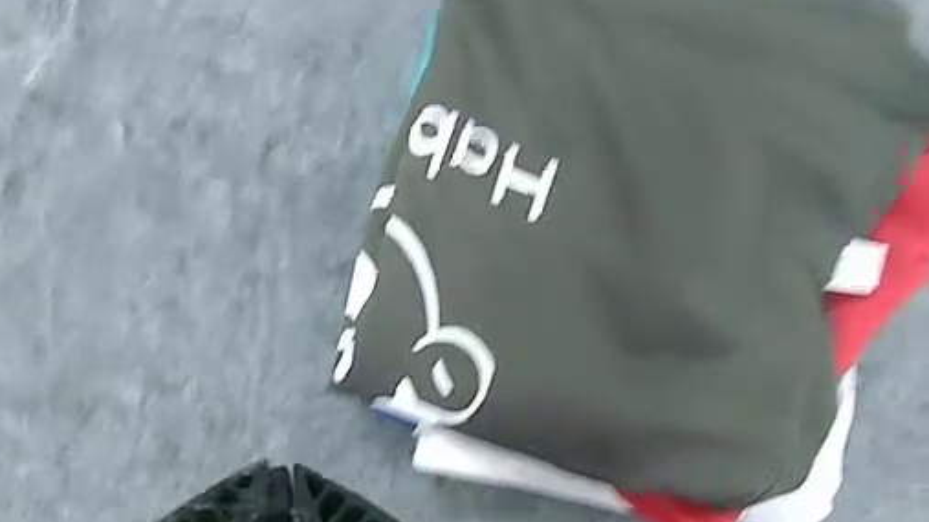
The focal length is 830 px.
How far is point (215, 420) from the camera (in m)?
0.290
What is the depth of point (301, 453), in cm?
29.7
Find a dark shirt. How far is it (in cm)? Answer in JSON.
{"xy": [682, 191], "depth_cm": 26.1}
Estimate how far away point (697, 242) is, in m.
0.259
